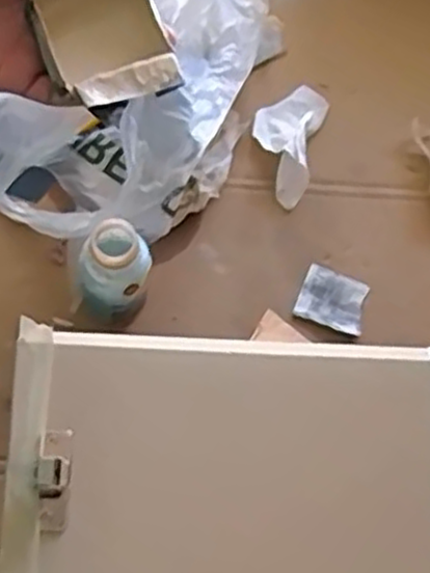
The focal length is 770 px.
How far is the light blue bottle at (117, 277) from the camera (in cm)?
69.0
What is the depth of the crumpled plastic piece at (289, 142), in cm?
79.4
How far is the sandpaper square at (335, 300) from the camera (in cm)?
75.5
